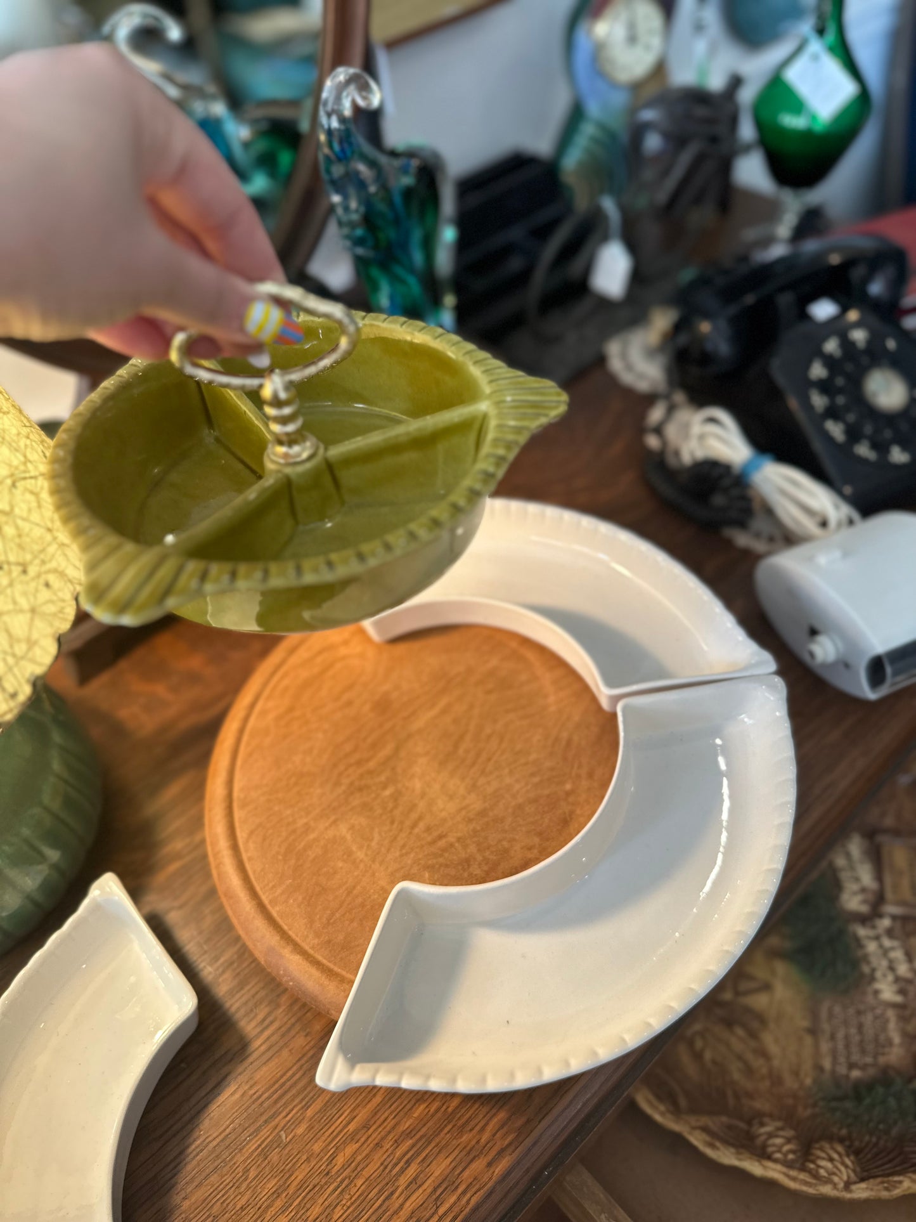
Operator: between the white price tag at pixel <821, 80> and the green ceramic divided dish which is further from camera
Use a full sentence.
Robot: Of the white price tag at pixel <821, 80> and the green ceramic divided dish, the one sitting further away is the white price tag.
Operator: Is the blue-green art glass sculpture at pixel <388, 207> nearer than 100 centimeters to the camera or not? Return a boolean.
Robot: True
Operator: I'm trying to tell which is farther from the camera, the round wooden lazy susan or the white coiled cord. Use a full sentence.
Robot: In terms of distance to the camera, between the round wooden lazy susan and the white coiled cord the larger belongs to the white coiled cord.
Operator: I'd like the distance from the camera to the surface at <12, 941>. Use a full sentence.
Robot: The depth of the surface at <12, 941> is 65.0 centimeters.
Operator: Please compute the straight-line distance between the surface at <174, 725> and the white price tag at pixel <821, 80>. Use a full sentence.
Robot: The white price tag at pixel <821, 80> lies at a distance from the surface at <174, 725> of about 69.6 centimeters.
Operator: The surface at <174, 725> farther than the surface at <639, 801> by? Use a full sentence.
Robot: Subtracting the depth of the surface at <639, 801> from that of the surface at <174, 725> gives 11.5 centimeters.
Operator: Give me the depth of the surface at <735, 341>. Use a full sentence.
Robot: The surface at <735, 341> is at a depth of 85.9 centimeters.
